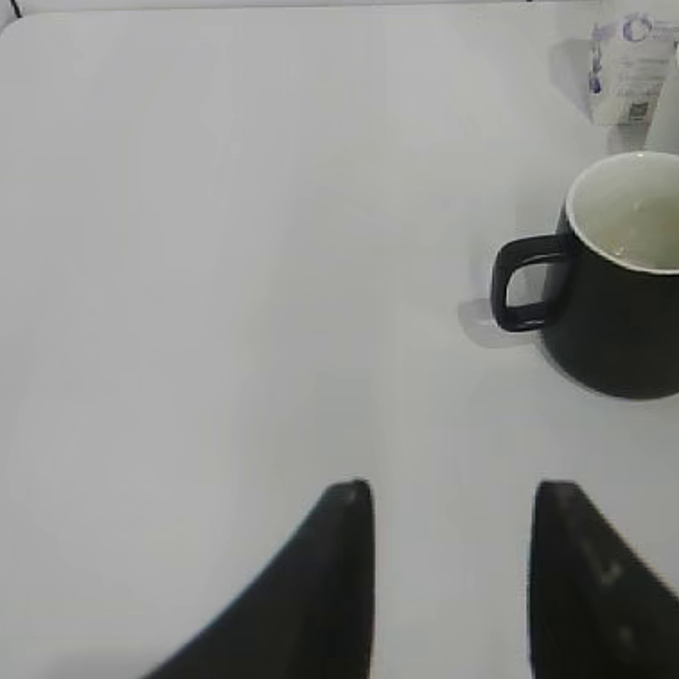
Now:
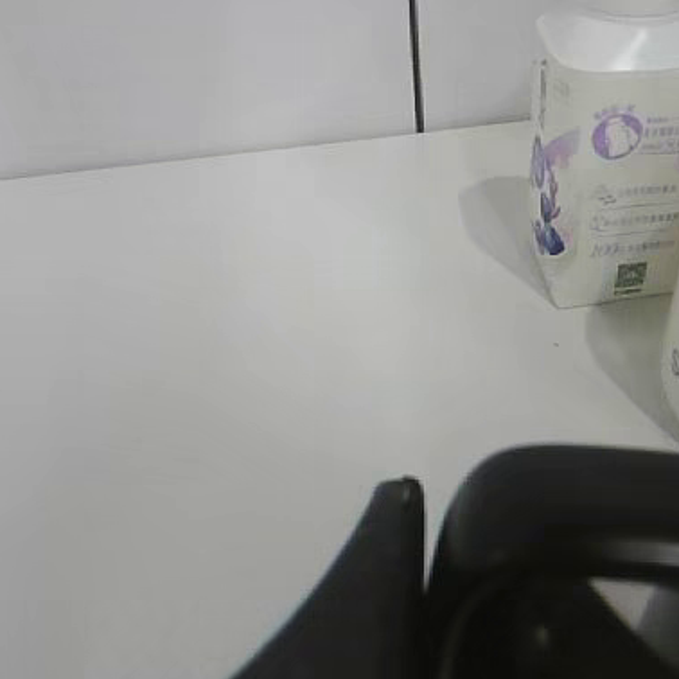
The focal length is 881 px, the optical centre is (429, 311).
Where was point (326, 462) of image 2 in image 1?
[456, 189]
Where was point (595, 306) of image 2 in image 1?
[616, 126]
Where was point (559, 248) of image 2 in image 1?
[598, 90]
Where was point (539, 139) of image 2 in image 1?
[597, 24]
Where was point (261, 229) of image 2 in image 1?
[424, 57]
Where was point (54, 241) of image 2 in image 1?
[302, 51]
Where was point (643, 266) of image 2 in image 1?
[646, 105]
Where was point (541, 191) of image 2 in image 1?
[594, 54]
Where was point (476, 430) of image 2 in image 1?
[536, 183]
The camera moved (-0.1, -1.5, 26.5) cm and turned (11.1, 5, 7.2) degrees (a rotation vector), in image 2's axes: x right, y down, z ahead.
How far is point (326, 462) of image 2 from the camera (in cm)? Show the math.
Match in image 1: (456, 189)
Lens distortion: small
With the camera's turn undone = (456, 189) rotated by (-11.1, -5, -7.2) degrees = (374, 363)
Disparity in y = 363 - 462 = -99 px
Pixels from centre = 363 - 311 = 52 px
Depth = (focal length * move down - pixels from centre * move ahead) / disparity = (881 * (-1.5) - 52 * 26.5) / (-99) = (-1321.5 - 1378) / (-99) = -2699.5 / (-99) = 27.3 cm
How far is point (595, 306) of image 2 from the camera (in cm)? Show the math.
Match in image 1: (616, 126)
Lens distortion: small
With the camera's turn undone = (616, 126) rotated by (-11.1, -5, -7.2) degrees = (520, 284)
Disparity in x = 520 - 595 = -75 px
Pixels from centre = 520 - 429 = 91 px
Depth = (focal length * move right - pixels from centre * move ahead) / disparity = (881 * (-0.1) - 91 * 26.5) / (-75) = (-88.1 - 2411.5) / (-75) = -2499.6 / (-75) = 33.3 cm
